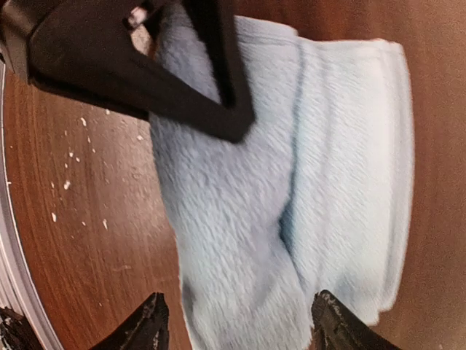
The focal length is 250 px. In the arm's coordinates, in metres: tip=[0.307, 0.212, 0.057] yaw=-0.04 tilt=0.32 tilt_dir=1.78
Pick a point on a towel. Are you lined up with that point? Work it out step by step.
Towel: pixel (293, 211)
Spot straight below the gripper: (241, 301)
Gap right in the picture ≈ 0.024 m
Gap up in the picture ≈ 0.033 m
Picture right, in the arm's axes = (cos(yaw), sin(yaw)) = (cos(-0.04), sin(-0.04)) = (0.999, -0.040)
Picture up, in the arm's axes = (-sin(yaw), cos(yaw)) = (0.040, 0.999)
Move = gap right · picture right + gap up · picture up = 0.024 · (0.999, -0.040) + 0.033 · (0.040, 0.999) = (0.025, 0.032) m
New position = tip + move = (0.307, 0.212) + (0.025, 0.032) = (0.332, 0.244) m
Length of the move = √(0.025² + 0.032²) = 0.041 m
Lined up (within 0.02 m)? 0.041 ≥ 0.02, so no
